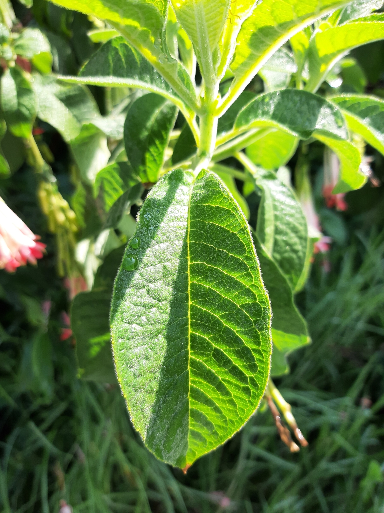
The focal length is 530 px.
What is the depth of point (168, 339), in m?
0.093
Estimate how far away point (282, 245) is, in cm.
13.5
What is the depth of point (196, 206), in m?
0.099
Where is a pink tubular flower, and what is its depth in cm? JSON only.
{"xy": [310, 209], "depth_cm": 26.5}
